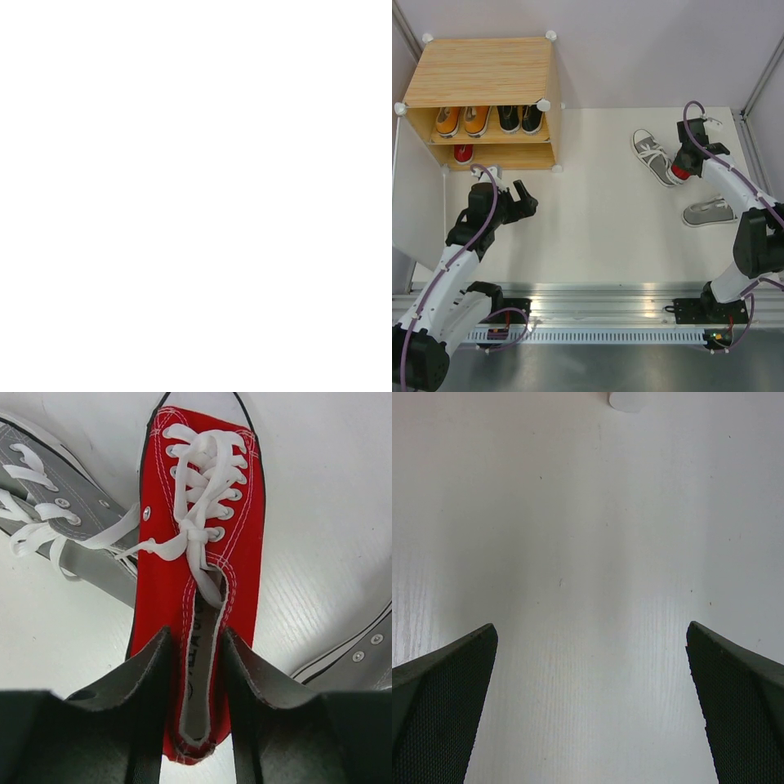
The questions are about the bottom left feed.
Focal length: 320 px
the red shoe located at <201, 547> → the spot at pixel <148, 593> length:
3.3 cm
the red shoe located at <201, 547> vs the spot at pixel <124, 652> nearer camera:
The red shoe located at <201, 547>
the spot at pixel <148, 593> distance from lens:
15.1 cm
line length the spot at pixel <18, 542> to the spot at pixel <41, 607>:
7.0 cm
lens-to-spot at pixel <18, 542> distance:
24.7 cm
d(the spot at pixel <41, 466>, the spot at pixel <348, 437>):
23.0 cm
